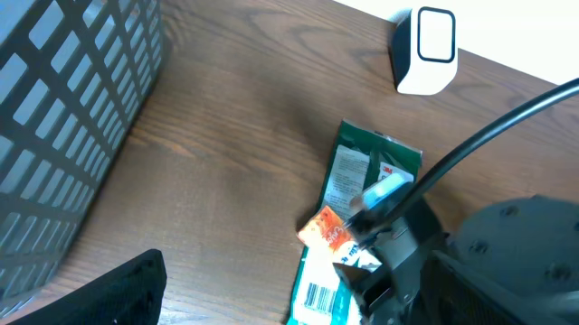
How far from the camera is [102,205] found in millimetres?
347

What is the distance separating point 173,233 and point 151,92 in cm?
19.4

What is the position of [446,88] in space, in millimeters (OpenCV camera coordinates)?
(283, -139, 537)

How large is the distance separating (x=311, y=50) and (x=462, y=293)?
46.9 cm

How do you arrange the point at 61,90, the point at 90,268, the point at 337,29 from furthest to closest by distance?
the point at 337,29
the point at 90,268
the point at 61,90

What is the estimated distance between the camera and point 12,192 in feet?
0.61

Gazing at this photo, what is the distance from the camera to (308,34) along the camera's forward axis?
49.5 centimetres

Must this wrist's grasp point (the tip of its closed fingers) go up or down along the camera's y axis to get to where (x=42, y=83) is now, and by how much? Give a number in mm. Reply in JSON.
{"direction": "up", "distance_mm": 82}

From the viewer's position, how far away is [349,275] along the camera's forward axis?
239 mm

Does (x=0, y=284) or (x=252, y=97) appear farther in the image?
(x=252, y=97)

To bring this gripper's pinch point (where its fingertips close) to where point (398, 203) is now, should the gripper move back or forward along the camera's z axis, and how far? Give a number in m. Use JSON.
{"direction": "forward", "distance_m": 0.104}

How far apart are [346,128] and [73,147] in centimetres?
34.1

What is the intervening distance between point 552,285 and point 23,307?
1.416ft

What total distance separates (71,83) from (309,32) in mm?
384

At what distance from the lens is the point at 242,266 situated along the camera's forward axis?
365mm

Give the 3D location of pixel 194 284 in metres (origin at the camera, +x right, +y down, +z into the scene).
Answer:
(-0.116, 0.144, 0.346)

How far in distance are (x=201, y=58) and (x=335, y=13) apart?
0.26m

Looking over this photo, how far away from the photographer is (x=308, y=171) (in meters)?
0.42

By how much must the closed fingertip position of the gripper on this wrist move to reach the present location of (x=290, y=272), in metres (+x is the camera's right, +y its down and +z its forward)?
(-0.001, 0.106, 0.281)

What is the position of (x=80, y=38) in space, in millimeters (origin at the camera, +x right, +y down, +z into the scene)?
(-143, -84, 196)

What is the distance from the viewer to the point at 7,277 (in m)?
0.22

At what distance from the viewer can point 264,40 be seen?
1.543 feet

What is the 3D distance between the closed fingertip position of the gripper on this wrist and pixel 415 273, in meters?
0.14

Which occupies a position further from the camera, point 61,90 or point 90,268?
point 90,268

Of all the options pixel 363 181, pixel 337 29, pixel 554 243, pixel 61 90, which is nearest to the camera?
pixel 554 243

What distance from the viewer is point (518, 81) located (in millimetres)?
593

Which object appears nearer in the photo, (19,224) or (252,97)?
(19,224)
